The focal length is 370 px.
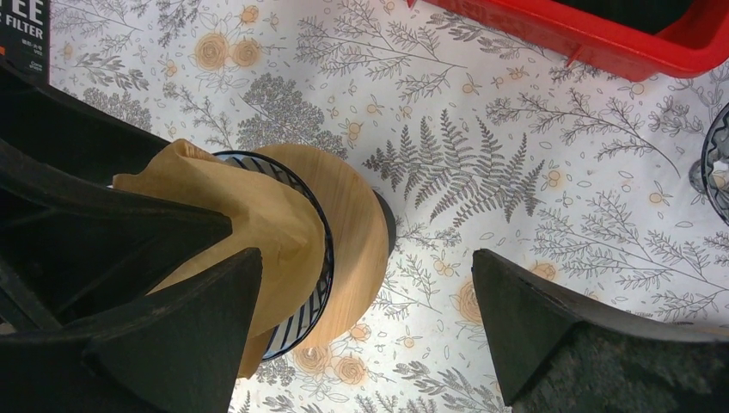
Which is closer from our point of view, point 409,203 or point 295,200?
point 295,200

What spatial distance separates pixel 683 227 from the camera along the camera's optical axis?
293mm

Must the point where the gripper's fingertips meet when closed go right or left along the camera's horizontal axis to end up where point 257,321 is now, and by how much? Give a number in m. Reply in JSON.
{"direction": "left", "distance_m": 0.041}

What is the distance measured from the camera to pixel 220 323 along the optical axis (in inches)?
4.30

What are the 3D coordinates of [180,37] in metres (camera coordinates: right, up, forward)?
(-0.201, 0.186, 0.395)

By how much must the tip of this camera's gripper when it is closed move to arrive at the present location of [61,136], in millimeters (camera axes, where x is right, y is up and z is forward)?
(-140, 52, 19)

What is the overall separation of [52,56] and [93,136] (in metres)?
0.382

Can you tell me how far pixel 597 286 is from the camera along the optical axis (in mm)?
307

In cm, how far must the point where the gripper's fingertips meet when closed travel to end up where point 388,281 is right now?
20.4

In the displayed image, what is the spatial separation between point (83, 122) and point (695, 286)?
0.422 meters

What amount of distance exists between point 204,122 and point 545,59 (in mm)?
334

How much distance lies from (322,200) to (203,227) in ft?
0.238

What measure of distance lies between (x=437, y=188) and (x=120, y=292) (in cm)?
25.4

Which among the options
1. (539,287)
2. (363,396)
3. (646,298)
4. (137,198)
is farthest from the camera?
(363,396)

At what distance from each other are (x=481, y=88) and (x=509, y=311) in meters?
0.263

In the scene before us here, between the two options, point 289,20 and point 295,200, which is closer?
point 295,200

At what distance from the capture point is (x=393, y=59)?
344 millimetres

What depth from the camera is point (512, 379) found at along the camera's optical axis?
0.108 metres

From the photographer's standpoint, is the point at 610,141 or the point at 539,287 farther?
the point at 610,141

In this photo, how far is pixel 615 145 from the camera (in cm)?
30.3

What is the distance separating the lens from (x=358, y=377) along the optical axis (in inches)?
13.96

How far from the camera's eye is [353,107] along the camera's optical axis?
1.158ft

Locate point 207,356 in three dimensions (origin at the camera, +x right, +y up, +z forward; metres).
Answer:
(-0.044, -0.040, 0.101)

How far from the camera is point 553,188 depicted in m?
0.314

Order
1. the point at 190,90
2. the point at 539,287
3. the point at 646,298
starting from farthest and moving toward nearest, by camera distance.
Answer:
the point at 190,90 → the point at 646,298 → the point at 539,287

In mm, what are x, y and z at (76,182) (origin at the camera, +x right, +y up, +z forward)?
(-96, 9, 121)

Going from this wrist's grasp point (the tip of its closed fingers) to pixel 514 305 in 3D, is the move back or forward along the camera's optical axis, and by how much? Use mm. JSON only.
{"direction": "back", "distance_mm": 43}
